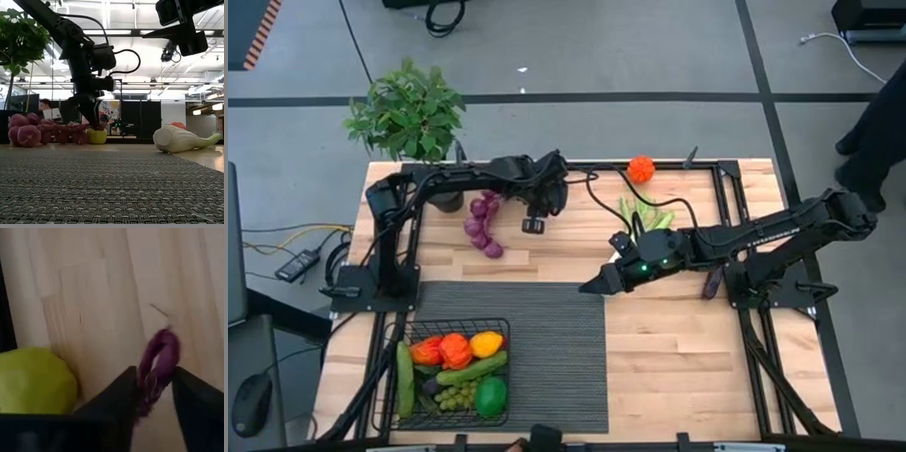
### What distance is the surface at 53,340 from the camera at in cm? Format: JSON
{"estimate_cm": 19.2}

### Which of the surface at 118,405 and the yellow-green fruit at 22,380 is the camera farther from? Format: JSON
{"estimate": "yellow-green fruit at 22,380"}

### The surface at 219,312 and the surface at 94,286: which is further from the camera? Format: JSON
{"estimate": "surface at 94,286"}

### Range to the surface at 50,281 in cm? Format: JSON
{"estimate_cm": 18.9}

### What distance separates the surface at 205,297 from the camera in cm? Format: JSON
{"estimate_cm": 13.8}

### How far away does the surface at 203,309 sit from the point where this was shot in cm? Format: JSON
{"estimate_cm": 13.9}

